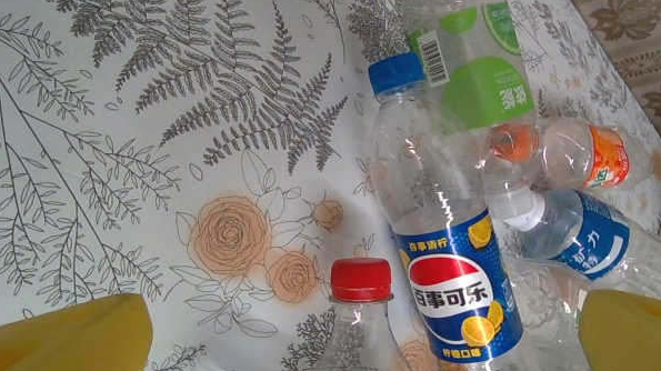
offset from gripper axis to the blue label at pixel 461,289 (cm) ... right: 5; down: 9
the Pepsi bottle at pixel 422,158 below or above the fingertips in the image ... above
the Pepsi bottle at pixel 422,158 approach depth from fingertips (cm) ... 14
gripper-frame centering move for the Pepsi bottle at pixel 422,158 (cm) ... right: 3; down: 3
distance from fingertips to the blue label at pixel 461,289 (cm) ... 15
